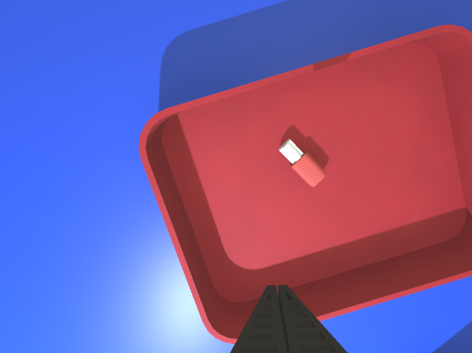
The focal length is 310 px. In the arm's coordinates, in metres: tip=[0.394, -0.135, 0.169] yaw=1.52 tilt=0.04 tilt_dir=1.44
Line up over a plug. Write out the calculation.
Plug: pixel (302, 163)
Where the gripper would land: (261, 203)
Gap right in the picture ≈ 0.030 m
Gap up in the picture ≈ 0.035 m
Picture right, in the arm's axes = (cos(yaw), sin(yaw)) = (cos(1.52), sin(1.52)) = (0.051, 0.999)
Picture up, in the arm's axes = (-sin(yaw), cos(yaw)) = (-0.999, 0.051)
Move = gap right × picture right + gap up × picture up = 0.030 × (0.051, 0.999) + 0.035 × (-0.999, 0.051) = (-0.033, 0.032) m
New position = tip + move = (0.394, -0.135) + (-0.033, 0.032) = (0.361, -0.103) m
Length of the move = √((-0.033)² + 0.032²) = 0.046 m
Lined up to begin with (within 0.02 m)? 0.046 ≥ 0.02, so no
